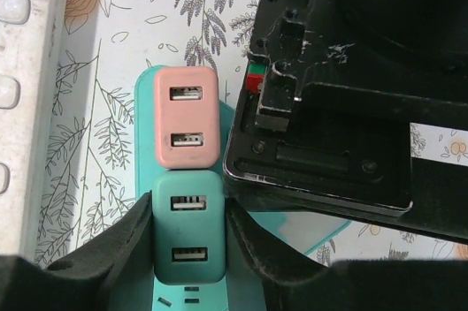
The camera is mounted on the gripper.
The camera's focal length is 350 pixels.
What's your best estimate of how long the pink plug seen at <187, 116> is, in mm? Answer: 38
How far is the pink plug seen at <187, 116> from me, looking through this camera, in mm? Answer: 127
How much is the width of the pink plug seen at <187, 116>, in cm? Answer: 2.4
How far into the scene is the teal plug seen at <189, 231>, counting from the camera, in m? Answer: 0.122
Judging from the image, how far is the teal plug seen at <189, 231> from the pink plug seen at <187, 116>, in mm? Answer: 41
